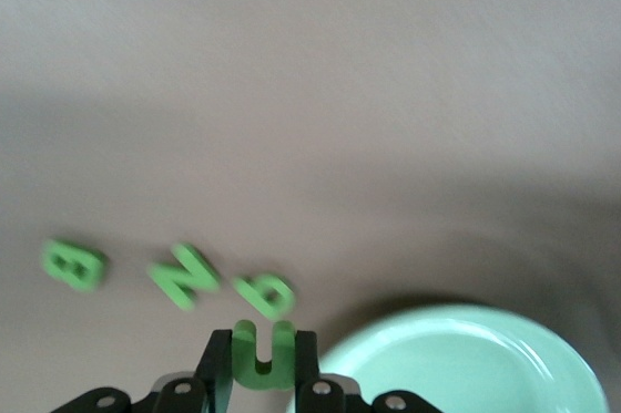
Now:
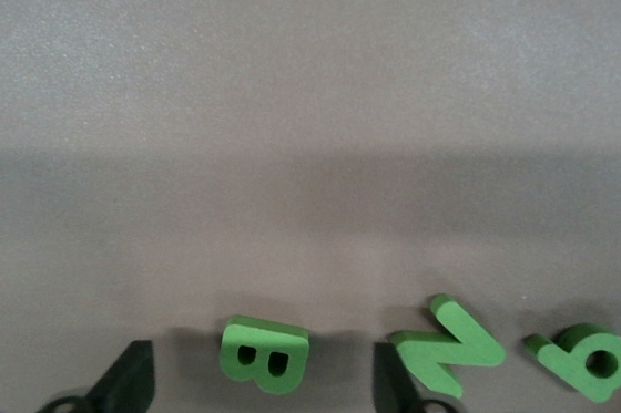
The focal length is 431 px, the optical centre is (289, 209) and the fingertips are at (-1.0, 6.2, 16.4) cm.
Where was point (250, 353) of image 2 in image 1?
[62, 262]
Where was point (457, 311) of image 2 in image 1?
[187, 254]
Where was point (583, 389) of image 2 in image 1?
[261, 310]
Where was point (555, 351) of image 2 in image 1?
[244, 285]
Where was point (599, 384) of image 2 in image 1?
[269, 308]
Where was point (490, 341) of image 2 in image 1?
[207, 275]
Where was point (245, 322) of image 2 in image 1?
[61, 243]
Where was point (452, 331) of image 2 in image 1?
[186, 266]
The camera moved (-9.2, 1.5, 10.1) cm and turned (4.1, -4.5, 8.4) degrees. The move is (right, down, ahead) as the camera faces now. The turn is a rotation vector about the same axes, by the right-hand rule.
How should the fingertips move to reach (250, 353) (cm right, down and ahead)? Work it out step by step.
Match in image 1: (62, 262)
Lens distortion: small
Corrected for the turn = (62, 262) rotated by (-4.1, 4.5, -8.4) degrees = (113, 321)
Parallax in x = 113 - 250 = -137 px
Pixels from centre = 113 - 289 = -176 px
Depth = (focal length · move right - pixels from centre · move ahead) / parallax = (431 · (-9.2) - (-176) · 10.1) / (-137) = (-3965.2 - (-1777.6)) / (-137) = -2187.6 / (-137) = 16.0 cm
Right of the camera = (x - centre x) · depth / focal length = (250 - 289) · 16.0 / 431 = -1.4 cm
Down from the camera = (y - centre y) · depth / focal length = (353 - 209) · 16.0 / 431 = 5.3 cm
Offset = (right, down, depth) - fingertips = (-1.4, 5.3, 16.0) - (-1.0, 6.2, 16.4) = (-0.4, -0.9, -0.4) cm
Would the fingertips close on that exact spot? yes
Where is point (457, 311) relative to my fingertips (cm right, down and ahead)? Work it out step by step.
Match in image 1: (187, 254)
Lens distortion: small
Corrected for the turn = (187, 254) rotated by (-4.1, 4.5, -8.4) degrees = (231, 296)
Parallax in x = 231 - 457 = -226 px
Pixels from centre = 231 - 289 = -58 px
Depth = (focal length · move right - pixels from centre · move ahead) / parallax = (431 · (-9.2) - (-58) · 10.1) / (-226) = (-3965.2 - (-585.8)) / (-226) = -3379.4 / (-226) = 15.0 cm
Right of the camera = (x - centre x) · depth / focal length = (457 - 289) · 15.0 / 431 = 5.8 cm
Down from the camera = (y - centre y) · depth / focal length = (311 - 209) · 15.0 / 431 = 3.5 cm
Offset = (right, down, depth) - fingertips = (5.8, 3.5, 15.0) - (-1.0, 6.2, 16.4) = (6.8, -2.7, -1.4) cm
Would the fingertips close on that exact spot? no
